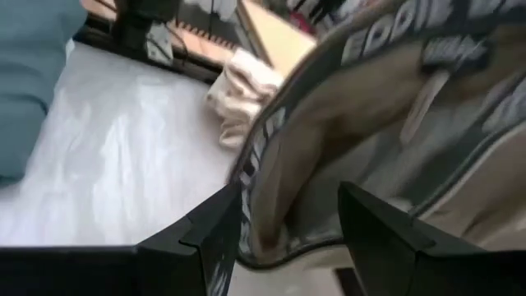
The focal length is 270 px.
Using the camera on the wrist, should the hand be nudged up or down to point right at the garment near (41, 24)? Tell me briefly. Direction: up.
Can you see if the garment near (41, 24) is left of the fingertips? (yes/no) Yes
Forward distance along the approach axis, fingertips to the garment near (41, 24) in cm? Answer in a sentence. That'd be 25.1 cm.
